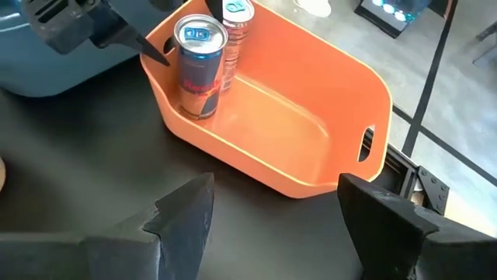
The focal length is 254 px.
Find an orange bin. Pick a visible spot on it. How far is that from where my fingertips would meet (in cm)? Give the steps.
Where the fingertips would meet: pixel (276, 184), depth: about 10.9 cm
Orange bin: pixel (310, 140), depth: about 40.3 cm
Ahead = object depth - fingertip depth = 40.3 - 10.9 = 29.4 cm
Right of the fingertips: about 8.2 cm
Down from the fingertips: about -1.9 cm
Straight-line distance = sqrt(ahead^2 + right^2 + down^2) = sqrt(29.4^2 + 8.2^2 + (-1.9)^2) = 30.6 cm
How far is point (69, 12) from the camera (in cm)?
16.4
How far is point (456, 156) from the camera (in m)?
1.800
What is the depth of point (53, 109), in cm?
31.2
